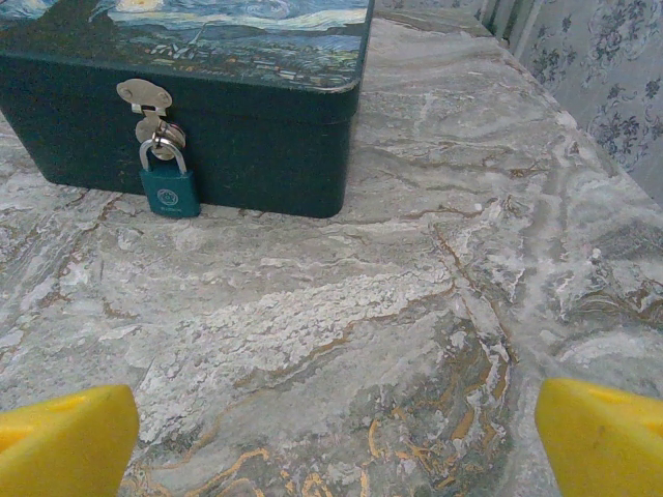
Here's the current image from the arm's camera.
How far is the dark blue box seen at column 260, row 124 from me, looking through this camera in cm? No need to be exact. 17 cm
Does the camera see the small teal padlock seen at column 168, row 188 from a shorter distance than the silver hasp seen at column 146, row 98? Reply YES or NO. NO
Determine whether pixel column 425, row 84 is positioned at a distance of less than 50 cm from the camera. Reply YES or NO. YES
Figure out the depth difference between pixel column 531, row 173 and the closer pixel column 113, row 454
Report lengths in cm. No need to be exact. 16 cm
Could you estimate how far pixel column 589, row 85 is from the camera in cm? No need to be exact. 35 cm
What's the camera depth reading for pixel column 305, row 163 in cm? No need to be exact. 19 cm
